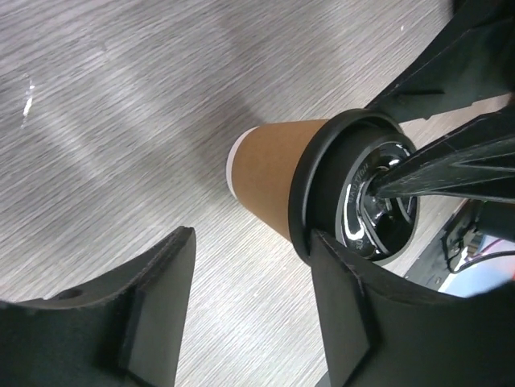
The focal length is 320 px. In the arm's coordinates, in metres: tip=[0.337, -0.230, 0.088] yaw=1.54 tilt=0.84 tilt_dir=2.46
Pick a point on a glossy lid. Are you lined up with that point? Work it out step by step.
Glossy lid: pixel (352, 211)
Spot straight below the gripper: (188, 199)
Error right in the picture: about 0.038 m
Error up in the picture: about 0.011 m (measured parallel to the ground, though from here the point appears below the landing spot)
Picture right, in the arm's axes = (cos(yaw), sin(yaw)) = (cos(1.54), sin(1.54)) = (0.031, 1.000)
Picture up, in the arm's axes = (-sin(yaw), cos(yaw)) = (-1.000, 0.031)
Move = error right * picture right + error up * picture up = 0.038 * (0.031, 1.000) + 0.011 * (-1.000, 0.031) = (-0.010, 0.038) m
Goal = tip + move = (0.337, -0.230) + (-0.010, 0.038) = (0.327, -0.192) m
Length of the move = sqrt((-0.010)^2 + 0.038^2) = 0.039 m
Lined up (within 0.02 m)? 0.039 >= 0.02, so no
